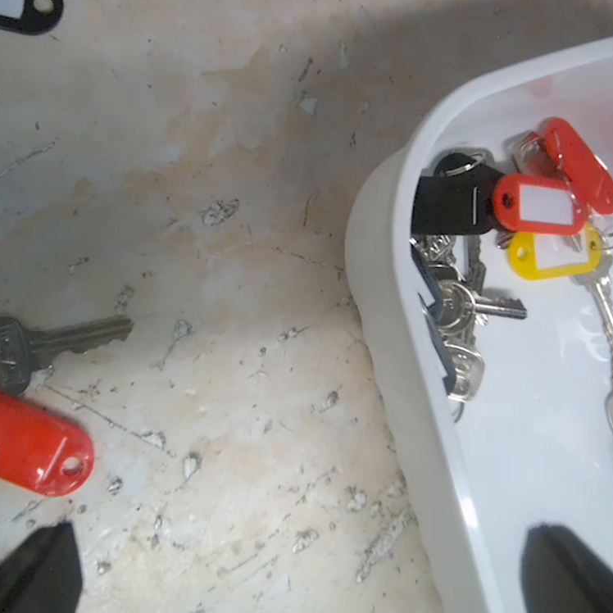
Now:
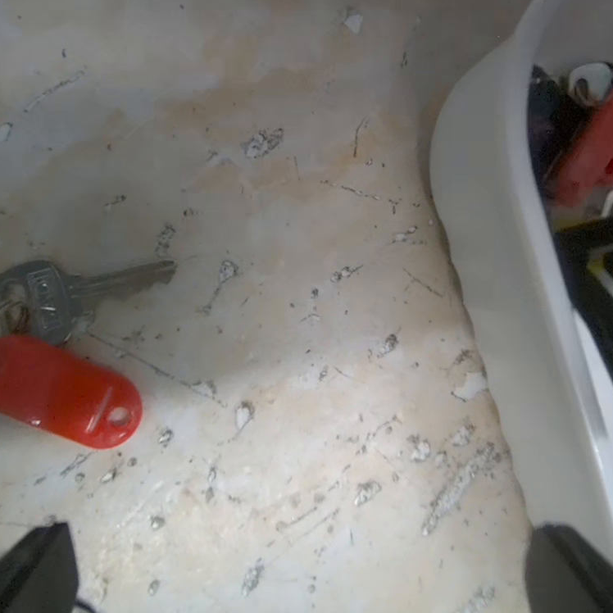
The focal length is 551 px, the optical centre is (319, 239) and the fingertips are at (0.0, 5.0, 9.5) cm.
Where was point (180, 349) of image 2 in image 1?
[133, 402]
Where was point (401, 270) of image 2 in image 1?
[344, 332]
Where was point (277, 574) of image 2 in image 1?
out of view
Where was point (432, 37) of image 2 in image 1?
[379, 120]
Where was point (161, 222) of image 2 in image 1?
[120, 283]
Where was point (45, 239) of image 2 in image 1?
[10, 297]
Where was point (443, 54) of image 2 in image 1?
[388, 136]
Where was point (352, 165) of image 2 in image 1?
[302, 234]
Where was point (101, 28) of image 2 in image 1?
[73, 104]
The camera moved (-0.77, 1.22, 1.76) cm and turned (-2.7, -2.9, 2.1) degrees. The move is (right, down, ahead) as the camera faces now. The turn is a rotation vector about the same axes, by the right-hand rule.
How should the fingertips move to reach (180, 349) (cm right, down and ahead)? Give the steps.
In image 1: (133, 402)
Lens distortion: small, but non-square pixels can throw off triangulation
Depth by eye ≈ 17.3 cm
Right of the camera ≈ -4.4 cm
Down from the camera ≈ 3.2 cm
Offset = (right, down, depth) − fingertips = (-4.4, 3.2, 17.3) − (0.0, 5.0, 9.5) = (-4.4, -1.8, 7.8) cm
Between the fingers? no
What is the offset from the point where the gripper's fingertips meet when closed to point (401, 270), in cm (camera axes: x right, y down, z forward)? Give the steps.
In image 1: (344, 332)
Lens distortion: small, but non-square pixels can throw off triangulation
Depth by eye ≈ 19.5 cm
Right of the camera = (x − centre x) × depth / focal length = (401 − 319) × 19.5 / 551 = 2.9 cm
Down from the camera = (y − centre y) × depth / focal length = (270 − 239) × 19.5 / 551 = 1.1 cm
Offset = (right, down, depth) − fingertips = (2.9, 1.1, 19.5) − (0.0, 5.0, 9.5) = (2.9, -3.9, 10.0) cm
Between the fingers? no
